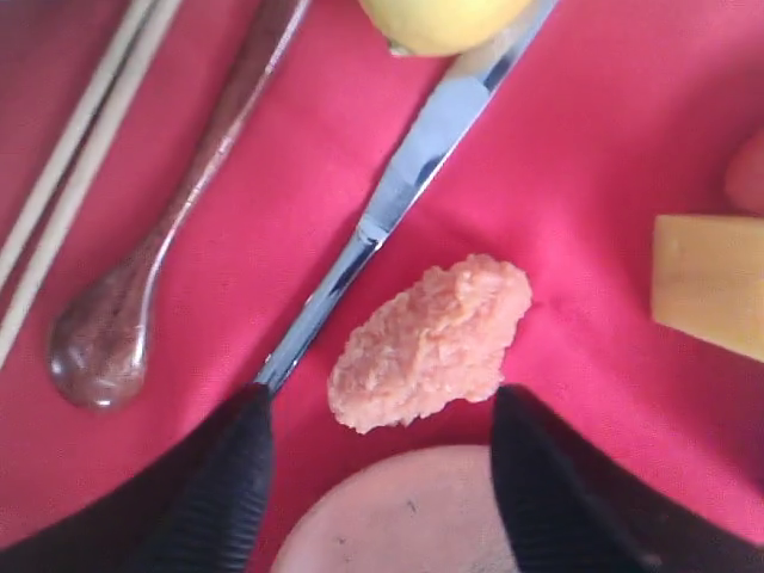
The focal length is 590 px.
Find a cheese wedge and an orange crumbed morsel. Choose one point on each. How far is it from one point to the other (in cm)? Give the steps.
Cheese wedge: pixel (707, 257), depth: about 15.8 cm
Orange crumbed morsel: pixel (427, 351), depth: about 17.5 cm
Difference in the image plane: about 7.8 cm
Depth difference = 17.5 - 15.8 = 1.7 cm
Total distance = sqrt(difference in the image plane^2 + depth difference^2) = sqrt(7.8^2 + 1.7^2) = 8.0 cm
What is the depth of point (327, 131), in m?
0.199
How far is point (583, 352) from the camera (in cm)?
18.8
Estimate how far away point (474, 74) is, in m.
0.186
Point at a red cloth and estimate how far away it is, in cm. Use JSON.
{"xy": [614, 128], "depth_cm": 18.0}
